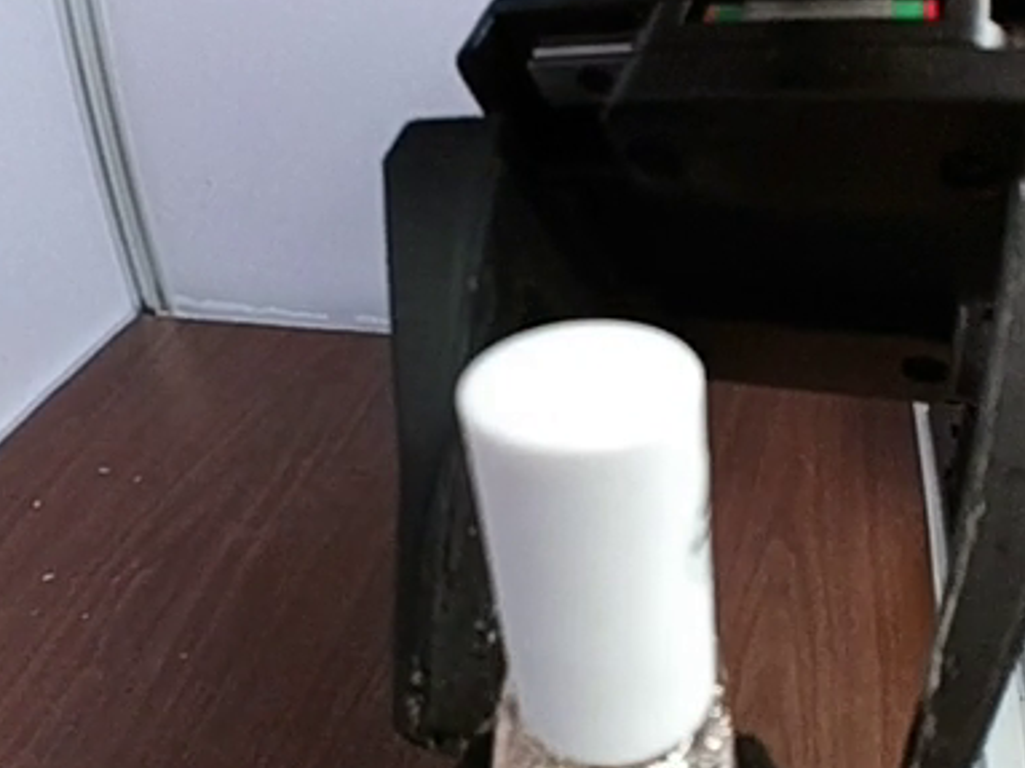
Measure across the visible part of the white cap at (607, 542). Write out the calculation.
Real size ≈ 1.5 cm
Edge pixels: (488, 548), (710, 538)
Size in the image = √((710 - 488)² + (548 - 538)²) = 222 px
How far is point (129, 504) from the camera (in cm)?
56.1
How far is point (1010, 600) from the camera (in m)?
0.07
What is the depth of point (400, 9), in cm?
66.9
